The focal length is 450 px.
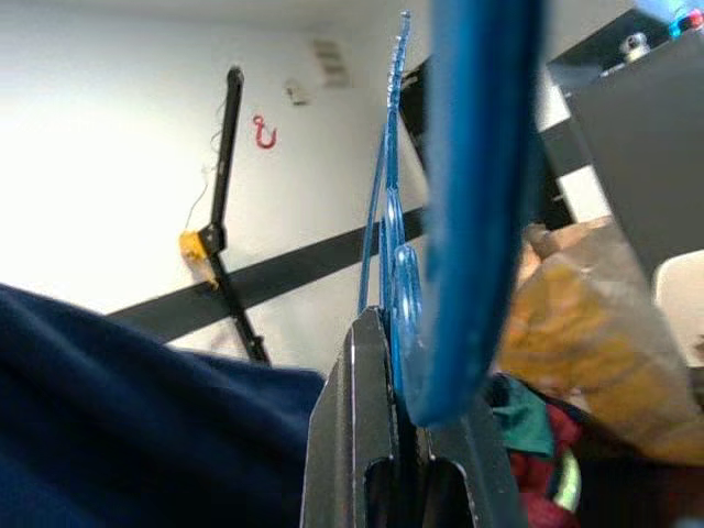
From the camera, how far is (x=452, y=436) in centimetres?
6.5

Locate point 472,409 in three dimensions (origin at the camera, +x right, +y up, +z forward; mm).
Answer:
(18, -23, 68)

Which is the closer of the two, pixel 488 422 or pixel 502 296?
pixel 502 296

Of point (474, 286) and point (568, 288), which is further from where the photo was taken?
point (568, 288)

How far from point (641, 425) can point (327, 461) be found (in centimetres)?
55.6

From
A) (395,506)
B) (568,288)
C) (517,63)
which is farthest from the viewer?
(568,288)

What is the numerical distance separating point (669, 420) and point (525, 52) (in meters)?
0.58

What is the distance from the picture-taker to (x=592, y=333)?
0.53m

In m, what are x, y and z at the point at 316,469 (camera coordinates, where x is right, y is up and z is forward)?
(-0.005, -0.030, 0.064)

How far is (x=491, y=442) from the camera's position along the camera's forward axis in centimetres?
6.7

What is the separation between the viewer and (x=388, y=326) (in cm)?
8.6

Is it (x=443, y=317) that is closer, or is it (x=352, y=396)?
(x=443, y=317)

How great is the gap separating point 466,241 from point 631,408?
0.57m

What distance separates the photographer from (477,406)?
0.07 meters

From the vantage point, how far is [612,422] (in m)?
0.51

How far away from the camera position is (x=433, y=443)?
0.06 metres

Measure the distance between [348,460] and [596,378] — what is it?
54.1cm

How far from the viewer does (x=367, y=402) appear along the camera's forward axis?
0.227 feet

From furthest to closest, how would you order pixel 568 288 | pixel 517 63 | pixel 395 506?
pixel 568 288 → pixel 395 506 → pixel 517 63

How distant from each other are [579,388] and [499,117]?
1.878 feet

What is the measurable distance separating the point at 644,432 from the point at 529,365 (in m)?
0.13

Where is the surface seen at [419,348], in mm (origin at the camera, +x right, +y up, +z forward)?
(9, -12, 60)

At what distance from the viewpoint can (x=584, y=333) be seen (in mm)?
527
